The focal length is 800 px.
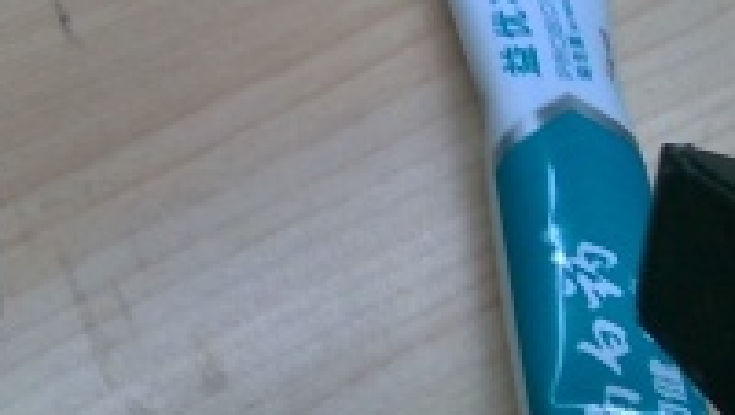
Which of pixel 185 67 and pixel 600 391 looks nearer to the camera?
pixel 600 391

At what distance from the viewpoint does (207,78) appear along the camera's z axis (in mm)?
196

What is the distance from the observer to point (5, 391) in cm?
16.6

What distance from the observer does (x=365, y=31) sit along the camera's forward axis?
0.203 m

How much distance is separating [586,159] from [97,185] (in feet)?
0.358

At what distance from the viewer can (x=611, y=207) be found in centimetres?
16.8

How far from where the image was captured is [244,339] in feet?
0.572

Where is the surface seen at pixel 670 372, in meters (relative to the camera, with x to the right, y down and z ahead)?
(0.053, 0.029, 0.157)

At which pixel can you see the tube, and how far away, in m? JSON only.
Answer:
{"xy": [575, 236], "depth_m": 0.164}

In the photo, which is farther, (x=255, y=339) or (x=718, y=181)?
(x=255, y=339)

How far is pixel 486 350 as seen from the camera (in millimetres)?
178

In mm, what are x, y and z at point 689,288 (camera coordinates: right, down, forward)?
(35, 9, 97)

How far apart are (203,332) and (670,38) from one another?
0.442 ft

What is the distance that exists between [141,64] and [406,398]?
4.03 inches

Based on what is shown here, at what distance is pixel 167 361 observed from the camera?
17.2 centimetres

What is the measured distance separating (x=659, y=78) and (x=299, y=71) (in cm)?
8.7

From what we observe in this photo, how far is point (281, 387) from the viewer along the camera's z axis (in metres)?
0.172

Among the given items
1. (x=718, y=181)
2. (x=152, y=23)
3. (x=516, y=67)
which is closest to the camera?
(x=718, y=181)
